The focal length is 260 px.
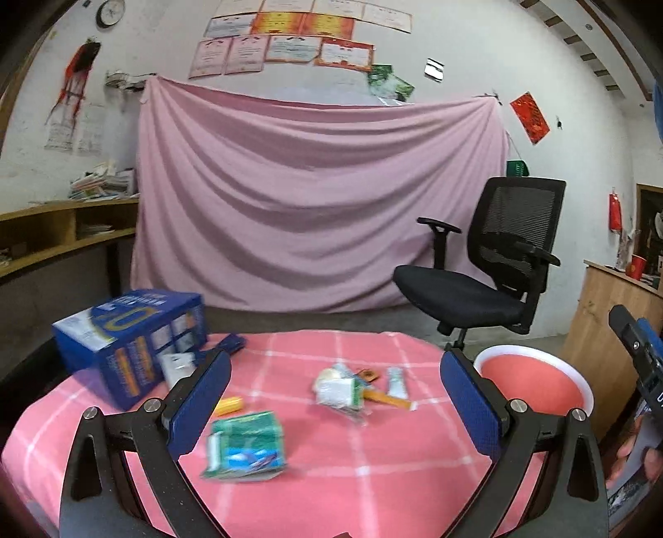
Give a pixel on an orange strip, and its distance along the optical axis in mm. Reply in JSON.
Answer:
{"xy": [385, 397], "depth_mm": 275}

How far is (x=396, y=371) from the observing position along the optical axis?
13.25 inches

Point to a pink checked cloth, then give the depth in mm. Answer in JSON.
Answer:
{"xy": [373, 455], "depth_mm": 181}

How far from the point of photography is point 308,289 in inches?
44.03

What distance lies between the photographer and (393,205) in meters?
1.090

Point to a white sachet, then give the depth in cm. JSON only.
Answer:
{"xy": [397, 381], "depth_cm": 31.0}

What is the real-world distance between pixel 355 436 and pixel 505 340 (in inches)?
69.19

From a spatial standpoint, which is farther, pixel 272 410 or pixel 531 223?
pixel 531 223

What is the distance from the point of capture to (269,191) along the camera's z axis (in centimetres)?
99.3

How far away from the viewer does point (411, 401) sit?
0.883 ft

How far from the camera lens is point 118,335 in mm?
178

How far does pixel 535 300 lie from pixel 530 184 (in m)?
0.523

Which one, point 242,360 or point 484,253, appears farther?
point 484,253

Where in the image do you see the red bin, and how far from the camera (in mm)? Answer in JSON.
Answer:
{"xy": [535, 385], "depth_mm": 396}

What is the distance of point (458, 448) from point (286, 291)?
98.2 centimetres

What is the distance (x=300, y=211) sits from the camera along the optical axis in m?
1.033

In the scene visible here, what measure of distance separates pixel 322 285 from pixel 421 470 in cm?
97.7

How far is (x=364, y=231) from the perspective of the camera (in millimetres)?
1102

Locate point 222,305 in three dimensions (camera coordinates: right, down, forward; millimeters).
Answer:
(-492, 117, 1059)

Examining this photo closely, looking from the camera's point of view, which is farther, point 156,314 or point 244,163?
point 244,163

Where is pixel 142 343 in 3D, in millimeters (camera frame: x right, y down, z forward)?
(-198, 67, 204)

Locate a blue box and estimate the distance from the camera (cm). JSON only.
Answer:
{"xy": [133, 344], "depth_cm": 19.1}

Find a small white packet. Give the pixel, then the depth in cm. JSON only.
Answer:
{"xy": [176, 366], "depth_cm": 23.0}
